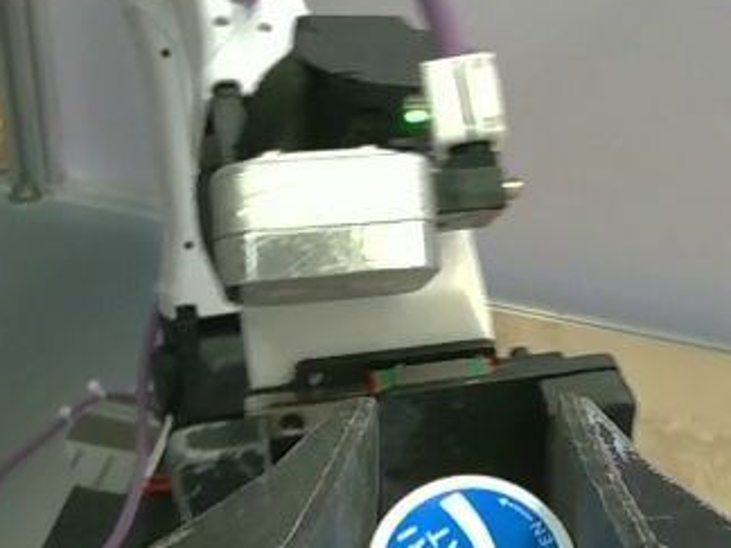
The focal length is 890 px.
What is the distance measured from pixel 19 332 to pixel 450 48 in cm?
60.5

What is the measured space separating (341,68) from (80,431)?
48.2 centimetres

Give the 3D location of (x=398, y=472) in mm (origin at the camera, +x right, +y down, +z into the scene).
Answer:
(8, 48, 212)

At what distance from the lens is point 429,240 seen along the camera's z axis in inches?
6.61

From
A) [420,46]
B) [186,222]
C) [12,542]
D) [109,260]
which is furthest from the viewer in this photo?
[109,260]

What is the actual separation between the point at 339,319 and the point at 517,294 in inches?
27.15

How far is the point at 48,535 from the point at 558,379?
1.549 ft

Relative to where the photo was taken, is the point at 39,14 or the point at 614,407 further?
the point at 39,14

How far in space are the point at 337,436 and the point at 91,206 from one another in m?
0.785

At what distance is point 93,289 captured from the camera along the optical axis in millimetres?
773

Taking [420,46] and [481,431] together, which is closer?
[481,431]

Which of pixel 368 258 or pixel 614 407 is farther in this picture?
pixel 614 407

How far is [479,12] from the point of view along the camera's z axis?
0.720m

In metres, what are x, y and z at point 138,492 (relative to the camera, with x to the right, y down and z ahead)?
(-0.148, 0.144, 0.601)

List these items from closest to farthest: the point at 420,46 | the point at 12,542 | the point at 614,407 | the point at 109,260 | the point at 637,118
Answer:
the point at 614,407
the point at 420,46
the point at 12,542
the point at 637,118
the point at 109,260

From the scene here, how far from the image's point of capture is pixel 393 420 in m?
0.205

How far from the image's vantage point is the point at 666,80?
72.4 cm

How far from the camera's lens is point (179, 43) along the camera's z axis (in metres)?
0.496

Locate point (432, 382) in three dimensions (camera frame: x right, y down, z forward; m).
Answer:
(0.016, 0.025, 0.205)

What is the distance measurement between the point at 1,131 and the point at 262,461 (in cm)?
76.1

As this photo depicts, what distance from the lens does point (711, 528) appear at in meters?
0.084

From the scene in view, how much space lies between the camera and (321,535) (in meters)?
0.095

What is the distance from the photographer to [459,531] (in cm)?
11.8
